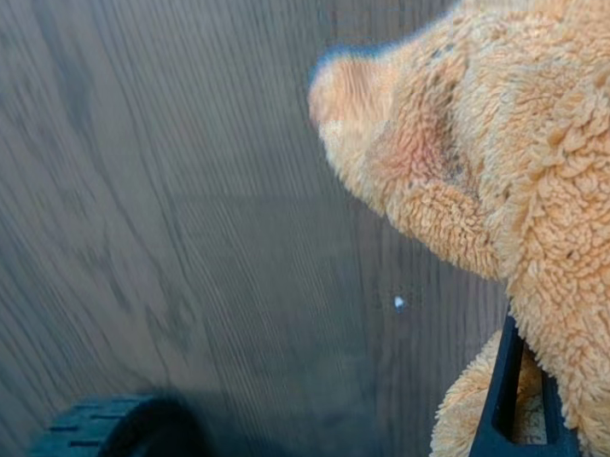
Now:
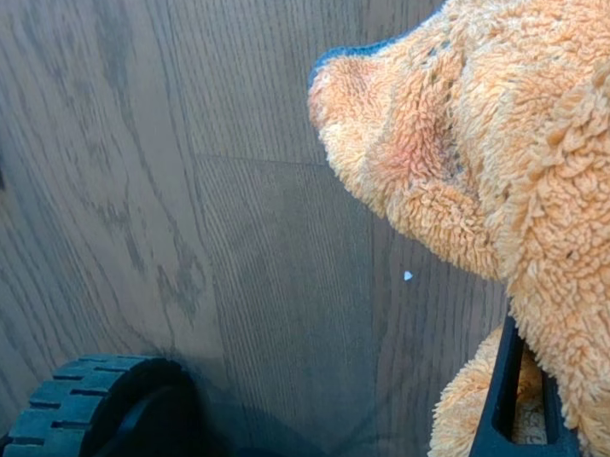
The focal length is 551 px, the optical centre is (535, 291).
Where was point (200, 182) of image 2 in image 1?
[179, 221]
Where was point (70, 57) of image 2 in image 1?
[31, 104]
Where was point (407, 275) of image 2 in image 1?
[398, 301]
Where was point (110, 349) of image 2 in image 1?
[106, 388]
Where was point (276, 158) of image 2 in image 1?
[255, 193]
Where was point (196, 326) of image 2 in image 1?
[190, 362]
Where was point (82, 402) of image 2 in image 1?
[80, 454]
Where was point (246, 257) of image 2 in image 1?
[233, 292]
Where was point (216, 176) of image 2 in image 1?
[195, 215]
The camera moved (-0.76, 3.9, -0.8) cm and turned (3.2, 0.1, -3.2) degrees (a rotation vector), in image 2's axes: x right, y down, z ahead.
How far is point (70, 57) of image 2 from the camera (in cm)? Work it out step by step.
Match in image 1: (31, 104)
Lens distortion: too large to triangulate
Depth ~ 37.2 cm
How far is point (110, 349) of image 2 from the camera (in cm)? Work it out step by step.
Match in image 1: (106, 388)
Lens distortion: small
Without the rotation = (106, 388) rotated by (-3.2, -0.1, 3.2) degrees = (94, 396)
Disparity in y = 396 - 349 = 47 px
Pixels from centre = 396 - 291 = 105 px
Depth = (focal length * move down - pixels from centre * move ahead) / disparity = (551 * 3.9 - 105 * (-0.8)) / 47 = (2148.9 - (-84)) / 47 = 2232.9 / 47 = 47.5 cm
